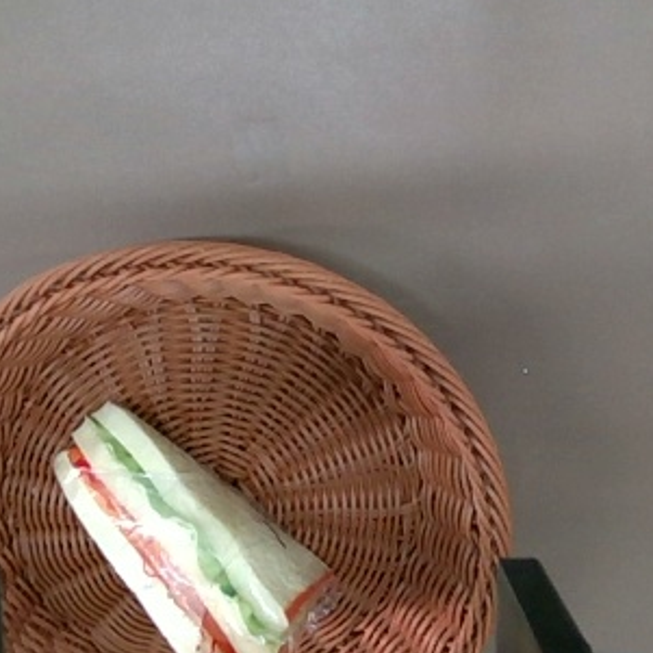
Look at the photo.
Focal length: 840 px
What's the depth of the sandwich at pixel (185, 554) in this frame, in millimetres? 363 mm from the camera.
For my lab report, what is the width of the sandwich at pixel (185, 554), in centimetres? I'd say 6.6 cm.
